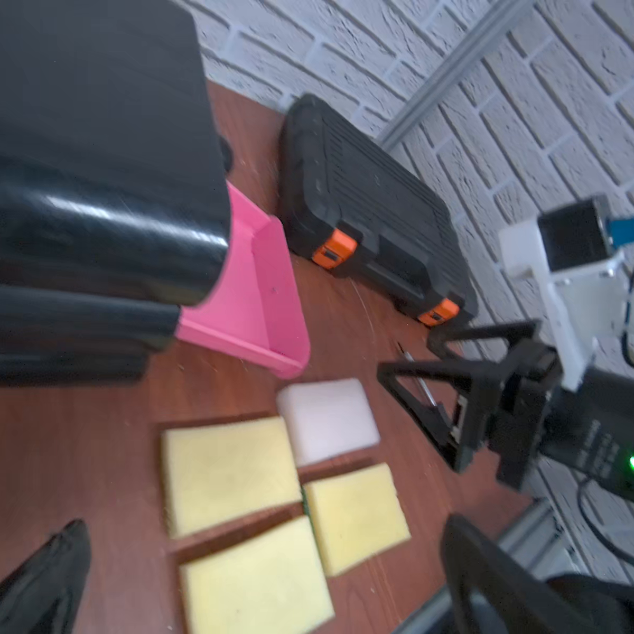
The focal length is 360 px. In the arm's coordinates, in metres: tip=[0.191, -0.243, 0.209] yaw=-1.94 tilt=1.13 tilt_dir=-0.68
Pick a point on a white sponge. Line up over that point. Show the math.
White sponge: pixel (324, 410)
Going straight down, the gripper lands at: (106, 553)
Gap right in the picture ≈ 0.178 m
Gap up in the picture ≈ 0.119 m
Picture right, in the arm's axes = (cos(yaw), sin(yaw)) = (cos(-1.94), sin(-1.94)) = (-0.361, -0.933)
Picture up, in the arm's axes = (-sin(yaw), cos(yaw)) = (0.933, -0.361)
Move = gap right × picture right + gap up × picture up = 0.178 × (-0.361, -0.933) + 0.119 × (0.933, -0.361) = (0.047, -0.209) m
New position = tip + move = (0.191, -0.243) + (0.047, -0.209) = (0.238, -0.452) m
Length of the move = √(0.047² + (-0.209)²) = 0.214 m
Already lined up (within 0.02 m)? 0.214 ≥ 0.02, so no
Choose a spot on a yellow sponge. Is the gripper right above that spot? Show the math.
Yellow sponge: pixel (359, 522)
Going straight down, the gripper lands at: (106, 553)
Gap right in the picture ≈ 0.216 m
Gap up in the picture ≈ 0.026 m
Picture right, in the arm's axes = (cos(yaw), sin(yaw)) = (cos(-1.94), sin(-1.94)) = (-0.361, -0.933)
Picture up, in the arm's axes = (-sin(yaw), cos(yaw)) = (0.933, -0.361)
Move = gap right × picture right + gap up × picture up = 0.216 × (-0.361, -0.933) + 0.026 × (0.933, -0.361) = (-0.054, -0.211) m
New position = tip + move = (0.191, -0.243) + (-0.054, -0.211) = (0.137, -0.454) m
Length of the move = √((-0.054)² + (-0.211)²) = 0.218 m
Lined up (within 0.02 m)? 0.218 ≥ 0.02, so no
